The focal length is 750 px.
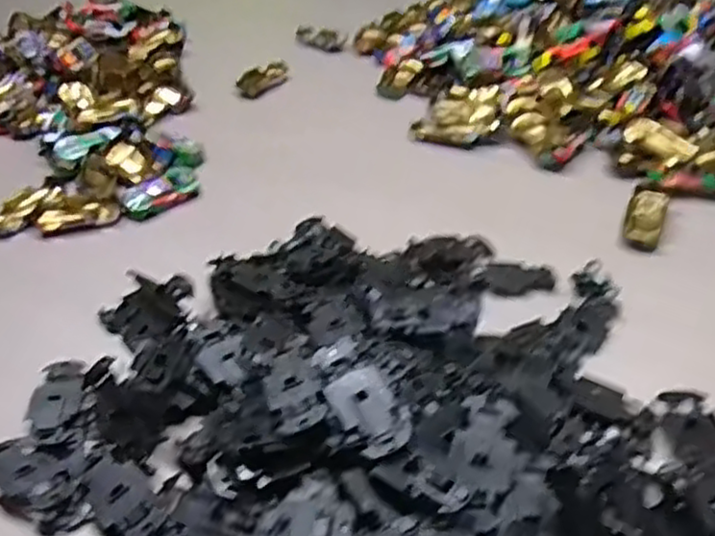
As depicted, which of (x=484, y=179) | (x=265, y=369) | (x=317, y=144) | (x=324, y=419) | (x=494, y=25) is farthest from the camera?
(x=494, y=25)

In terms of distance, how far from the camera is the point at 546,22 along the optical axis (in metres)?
0.717

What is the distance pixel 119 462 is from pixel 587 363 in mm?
272

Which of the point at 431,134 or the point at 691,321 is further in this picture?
the point at 431,134

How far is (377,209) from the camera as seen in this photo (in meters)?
0.587

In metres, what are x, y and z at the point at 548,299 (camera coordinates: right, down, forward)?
(0.126, 0.021, 0.495)

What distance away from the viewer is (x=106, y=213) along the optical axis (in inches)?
22.92

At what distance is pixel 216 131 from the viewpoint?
68.9cm

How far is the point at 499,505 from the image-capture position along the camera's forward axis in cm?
35.7

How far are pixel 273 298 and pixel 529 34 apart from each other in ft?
1.365

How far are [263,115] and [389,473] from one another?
1.444ft

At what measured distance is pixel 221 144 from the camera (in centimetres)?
66.8

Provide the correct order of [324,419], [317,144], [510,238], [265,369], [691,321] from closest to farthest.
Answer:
[324,419] < [265,369] < [691,321] < [510,238] < [317,144]

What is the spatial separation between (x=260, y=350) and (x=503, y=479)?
156 mm

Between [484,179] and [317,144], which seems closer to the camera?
[484,179]

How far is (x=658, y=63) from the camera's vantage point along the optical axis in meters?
0.668

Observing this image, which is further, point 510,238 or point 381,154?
point 381,154

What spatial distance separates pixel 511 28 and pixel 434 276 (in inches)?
13.76

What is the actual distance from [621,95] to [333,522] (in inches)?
18.87

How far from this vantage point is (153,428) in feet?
1.351

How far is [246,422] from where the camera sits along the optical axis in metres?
0.382

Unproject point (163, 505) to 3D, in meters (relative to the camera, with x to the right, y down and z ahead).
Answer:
(-0.097, 0.119, 0.373)

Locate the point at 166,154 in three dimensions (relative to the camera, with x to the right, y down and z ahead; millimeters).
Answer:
(-164, -98, 641)
